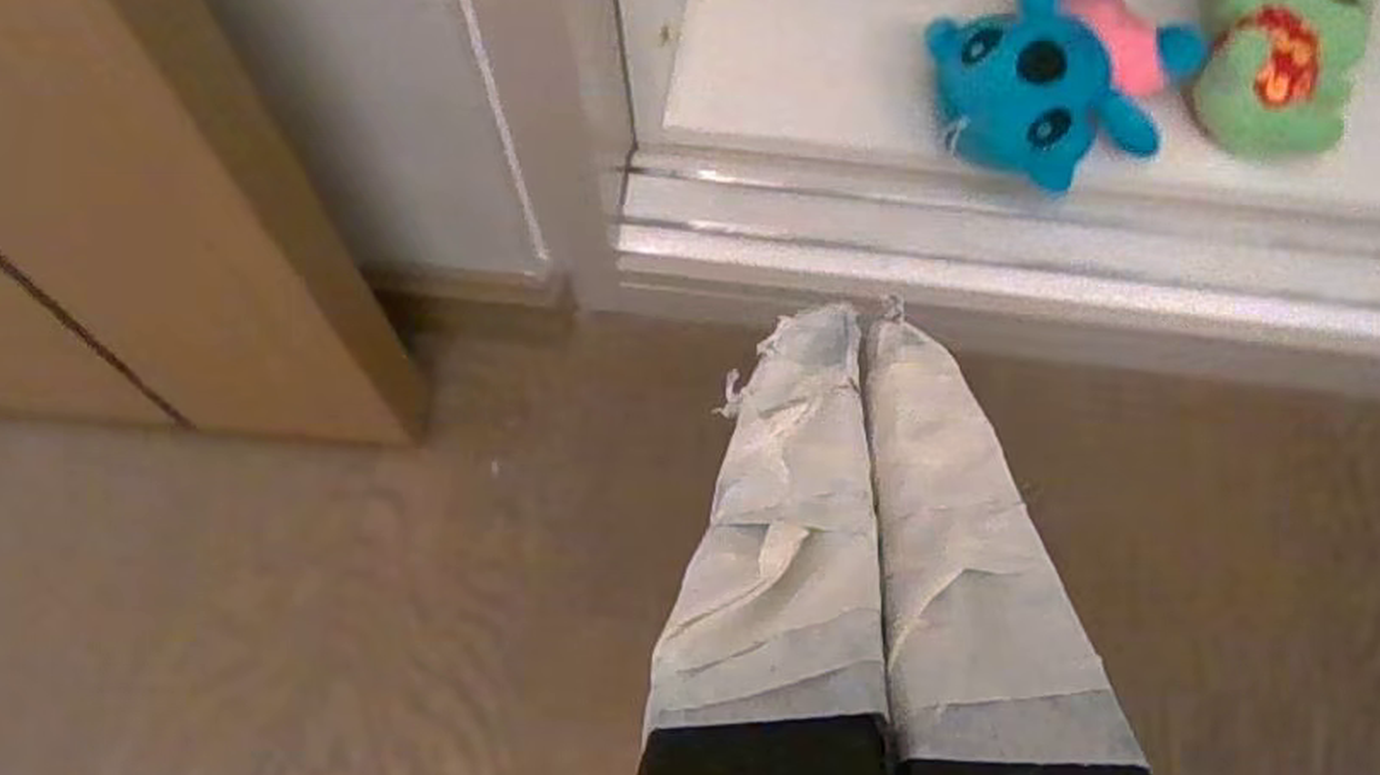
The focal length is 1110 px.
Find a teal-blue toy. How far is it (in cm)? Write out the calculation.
Position in the image: (1051, 69)
Endpoints: (945, 145), (1149, 24)
Span in pixels = √((1149 - 945)² + (145 - 24)²) = 237 px
True span ≈ 15.7 cm
Depth = focal length × true span / span in pixels = 1110 × 15.7 / 237 = 73.5 cm
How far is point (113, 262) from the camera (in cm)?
54.2
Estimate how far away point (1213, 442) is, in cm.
75.0
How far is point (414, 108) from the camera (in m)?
0.599
